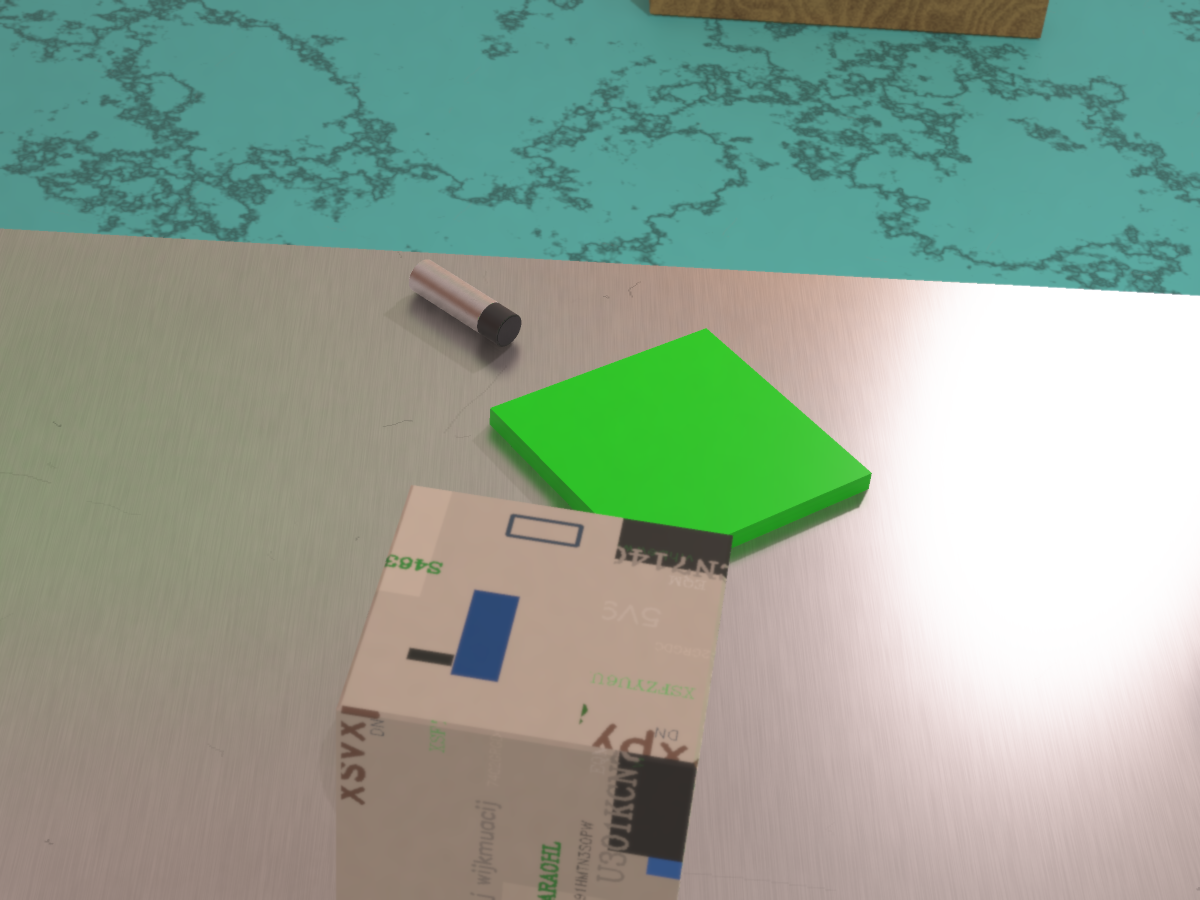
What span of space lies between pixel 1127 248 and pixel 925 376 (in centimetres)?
128.0

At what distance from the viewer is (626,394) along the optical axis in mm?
847

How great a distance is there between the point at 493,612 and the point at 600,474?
13.68 inches

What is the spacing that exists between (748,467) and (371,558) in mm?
144

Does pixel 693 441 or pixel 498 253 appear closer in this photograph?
pixel 693 441

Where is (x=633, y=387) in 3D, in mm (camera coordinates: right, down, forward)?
(13, -24, 850)

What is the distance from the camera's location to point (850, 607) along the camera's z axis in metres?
0.777

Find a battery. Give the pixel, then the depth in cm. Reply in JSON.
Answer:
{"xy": [465, 302], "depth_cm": 87.6}

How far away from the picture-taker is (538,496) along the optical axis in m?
0.810

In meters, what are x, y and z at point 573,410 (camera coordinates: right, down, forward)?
(-0.010, -0.015, 0.837)

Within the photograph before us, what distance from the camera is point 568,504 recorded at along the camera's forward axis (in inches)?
31.79

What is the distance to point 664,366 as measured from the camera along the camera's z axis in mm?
862

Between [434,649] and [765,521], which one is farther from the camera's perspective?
[765,521]

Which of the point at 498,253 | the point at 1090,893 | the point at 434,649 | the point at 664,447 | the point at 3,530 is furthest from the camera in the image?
the point at 498,253

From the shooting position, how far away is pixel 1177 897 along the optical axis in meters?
0.688

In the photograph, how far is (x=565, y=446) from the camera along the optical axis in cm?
82.0

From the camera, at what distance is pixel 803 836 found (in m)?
0.696

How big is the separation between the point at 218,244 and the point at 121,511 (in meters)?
0.167
